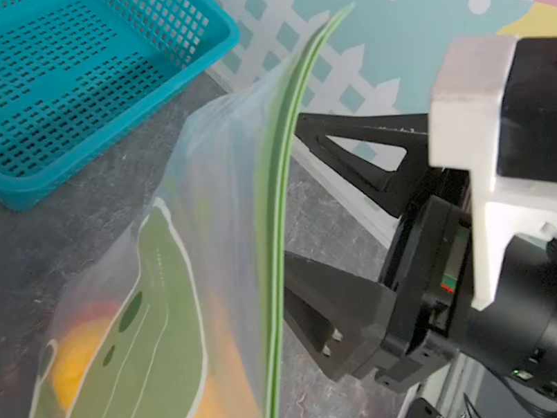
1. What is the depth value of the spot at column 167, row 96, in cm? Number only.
50.0
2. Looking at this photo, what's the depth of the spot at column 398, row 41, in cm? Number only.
57.9
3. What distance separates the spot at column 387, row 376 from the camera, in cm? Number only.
19.6
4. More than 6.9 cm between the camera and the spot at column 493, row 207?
yes
